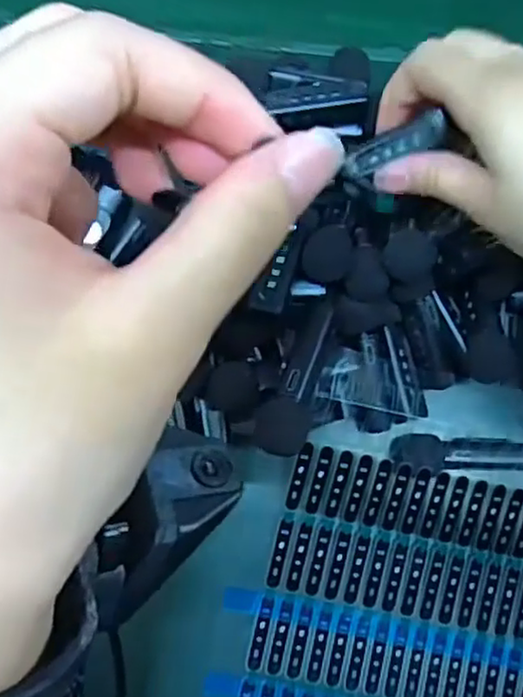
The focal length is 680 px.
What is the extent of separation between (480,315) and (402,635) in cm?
15.0

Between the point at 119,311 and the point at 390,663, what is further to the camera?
the point at 390,663

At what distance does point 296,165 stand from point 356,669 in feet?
0.836

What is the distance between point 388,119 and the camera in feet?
0.864

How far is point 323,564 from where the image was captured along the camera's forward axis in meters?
0.306

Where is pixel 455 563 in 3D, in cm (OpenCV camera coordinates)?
(8.9, 9.9, 30.6)

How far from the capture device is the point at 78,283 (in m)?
0.109

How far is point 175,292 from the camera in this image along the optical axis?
4.46 inches

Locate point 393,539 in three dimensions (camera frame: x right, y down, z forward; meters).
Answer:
(0.060, 0.087, 0.306)

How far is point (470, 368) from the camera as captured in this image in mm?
305

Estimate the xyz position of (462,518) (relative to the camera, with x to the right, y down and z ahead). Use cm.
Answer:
(9.1, 7.7, 30.3)

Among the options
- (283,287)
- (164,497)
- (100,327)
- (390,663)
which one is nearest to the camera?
(100,327)

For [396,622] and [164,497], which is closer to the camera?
[164,497]

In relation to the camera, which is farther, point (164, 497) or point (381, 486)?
point (381, 486)

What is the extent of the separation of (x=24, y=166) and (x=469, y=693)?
0.299 meters

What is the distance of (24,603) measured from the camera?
116 millimetres

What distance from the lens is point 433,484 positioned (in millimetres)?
299

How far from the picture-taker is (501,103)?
217mm

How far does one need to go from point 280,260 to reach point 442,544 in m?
0.148

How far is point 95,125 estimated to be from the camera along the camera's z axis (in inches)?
4.63

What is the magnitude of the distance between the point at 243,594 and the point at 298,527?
0.038 meters

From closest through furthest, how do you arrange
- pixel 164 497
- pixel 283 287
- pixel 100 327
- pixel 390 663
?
pixel 100 327 < pixel 164 497 < pixel 283 287 < pixel 390 663

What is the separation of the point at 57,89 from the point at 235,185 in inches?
1.23
